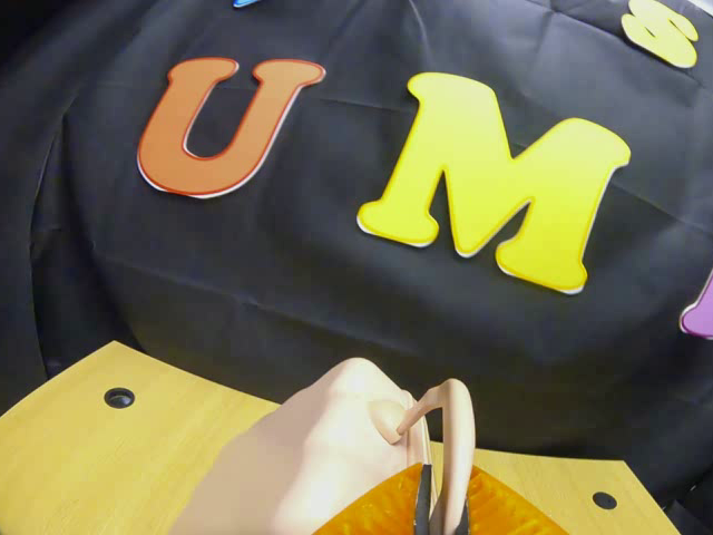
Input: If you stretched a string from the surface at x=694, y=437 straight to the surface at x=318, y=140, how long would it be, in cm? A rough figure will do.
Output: 97 cm
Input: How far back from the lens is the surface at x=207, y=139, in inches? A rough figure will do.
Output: 19 in
